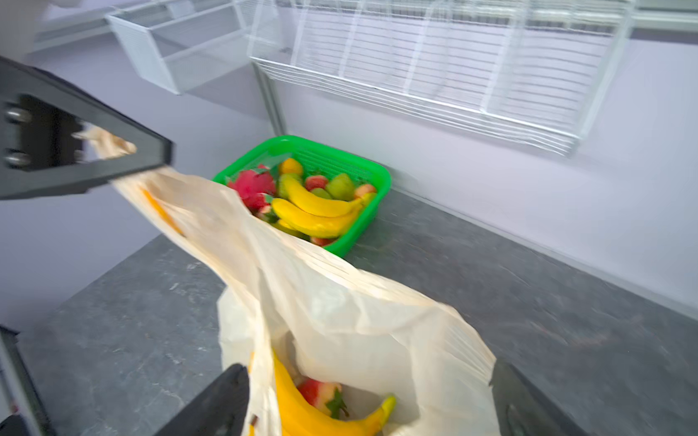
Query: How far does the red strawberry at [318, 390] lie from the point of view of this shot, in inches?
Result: Around 15.0 in.
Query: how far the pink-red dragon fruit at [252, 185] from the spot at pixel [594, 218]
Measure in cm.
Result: Around 68.2 cm.
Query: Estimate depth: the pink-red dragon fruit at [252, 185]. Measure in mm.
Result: Around 645 mm.
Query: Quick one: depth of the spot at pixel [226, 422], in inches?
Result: Around 3.2 in.
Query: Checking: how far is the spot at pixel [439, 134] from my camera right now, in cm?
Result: Around 58.1 cm.
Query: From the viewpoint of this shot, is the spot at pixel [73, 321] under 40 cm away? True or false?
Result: False.
